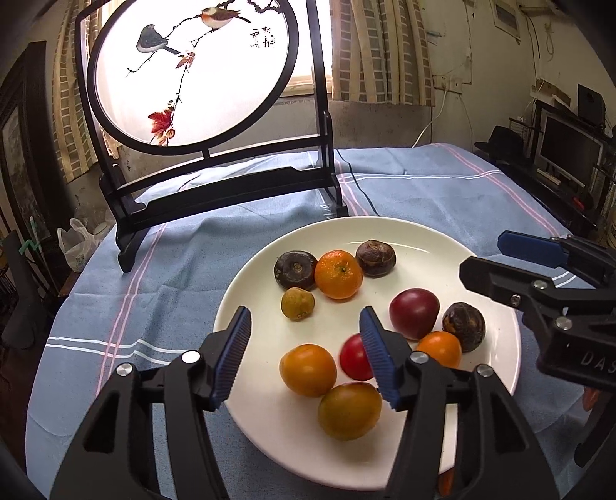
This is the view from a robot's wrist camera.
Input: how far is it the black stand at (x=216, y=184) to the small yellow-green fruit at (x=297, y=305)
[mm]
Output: I'd say 231 mm.
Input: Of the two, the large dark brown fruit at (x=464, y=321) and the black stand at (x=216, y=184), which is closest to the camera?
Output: the large dark brown fruit
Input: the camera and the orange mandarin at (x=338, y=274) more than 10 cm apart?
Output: yes
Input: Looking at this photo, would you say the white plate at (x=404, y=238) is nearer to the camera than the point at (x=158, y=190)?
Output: yes
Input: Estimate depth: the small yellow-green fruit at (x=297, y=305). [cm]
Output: The camera is 18.9 cm from the small yellow-green fruit at (x=297, y=305).
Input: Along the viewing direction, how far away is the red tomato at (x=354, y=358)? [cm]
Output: 14.7 cm or so.
